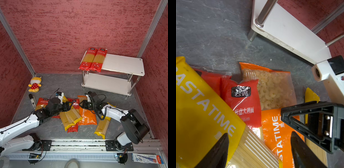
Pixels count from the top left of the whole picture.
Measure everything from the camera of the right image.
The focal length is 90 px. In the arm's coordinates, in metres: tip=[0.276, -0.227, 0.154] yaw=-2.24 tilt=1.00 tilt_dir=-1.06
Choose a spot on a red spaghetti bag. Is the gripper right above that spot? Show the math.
Red spaghetti bag: pixel (245, 104)
Going straight down, the gripper lands at: (235, 135)
Gap right in the image ≈ 0.023 m
Gap up in the image ≈ 0.051 m
Image right, in the arm's axes = (cos(yaw), sin(yaw)) = (cos(-2.24), sin(-2.24)) = (-0.620, -0.784)
Image up, in the arm's axes = (-sin(yaw), cos(yaw)) = (0.784, -0.620)
Move = gap right × image right + gap up × image up = 0.023 × (-0.620, -0.784) + 0.051 × (0.784, -0.620) = (0.026, -0.050) m
Goal = tip + move = (0.276, -0.227) + (0.026, -0.050) = (0.302, -0.277) m
Distance to move = √(0.026² + (-0.050)²) = 0.056 m
Lined up (within 0.02 m)? 0.056 ≥ 0.02, so no
